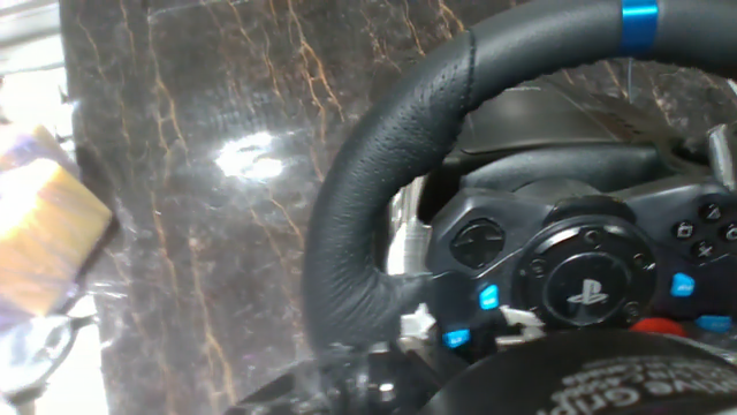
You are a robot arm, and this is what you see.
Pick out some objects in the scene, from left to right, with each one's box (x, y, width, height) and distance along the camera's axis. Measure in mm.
1. yellow package: [0, 159, 112, 157]; 385 mm
2. black racing steering wheel: [303, 0, 434, 350]; 205 mm

